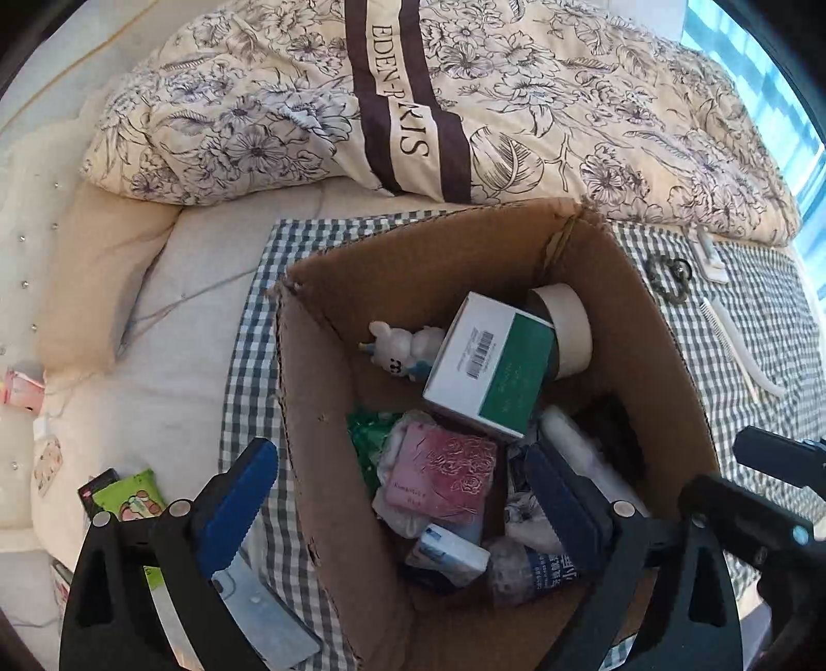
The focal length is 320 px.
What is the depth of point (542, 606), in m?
0.158
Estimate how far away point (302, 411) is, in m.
0.157
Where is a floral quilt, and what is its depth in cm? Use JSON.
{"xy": [457, 101], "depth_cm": 34.7}
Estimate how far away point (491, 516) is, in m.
0.212
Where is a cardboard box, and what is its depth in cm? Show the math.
Location: (491, 362)
Edges: (442, 346), (540, 386)
Size in pixels = √((540 - 442)² + (386 - 346)²) = 106 px
Physical size ≈ 7.5 cm
Depth = focal length × physical size / size in pixels = 320 × 7.5 / 106 = 22.6 cm
